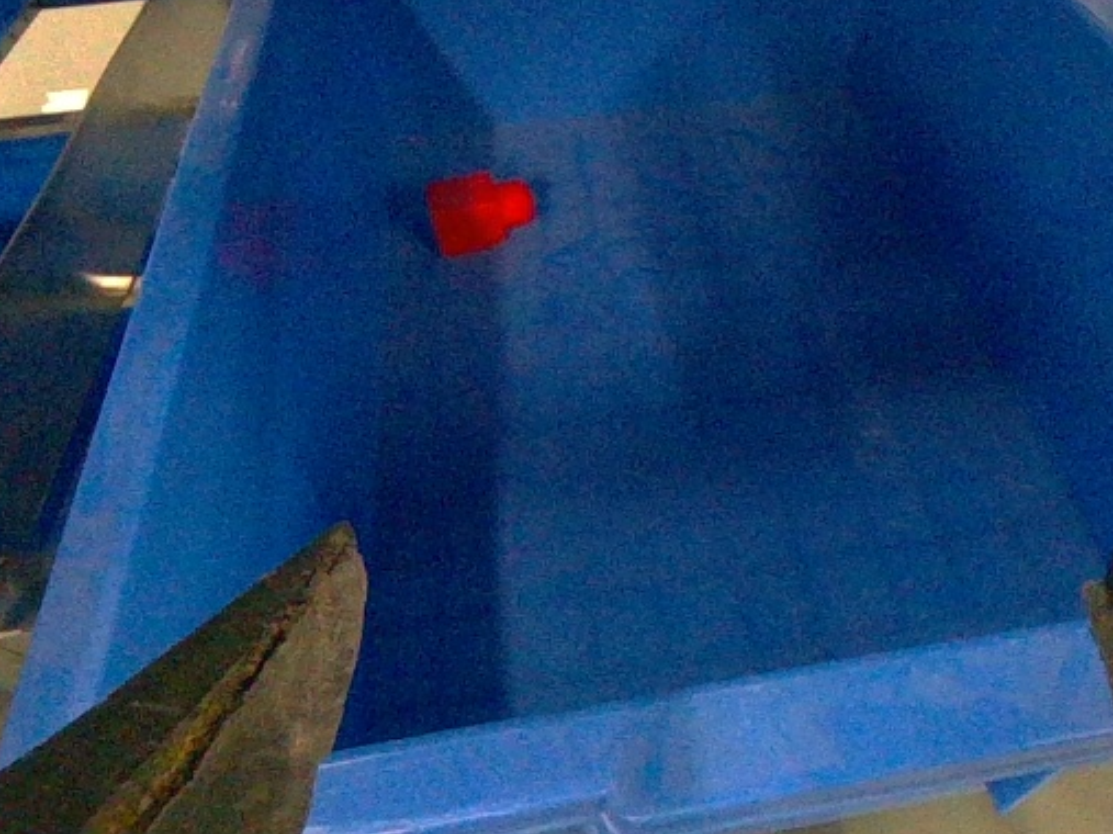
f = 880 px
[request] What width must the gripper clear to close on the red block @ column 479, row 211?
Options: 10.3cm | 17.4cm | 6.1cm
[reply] 6.1cm
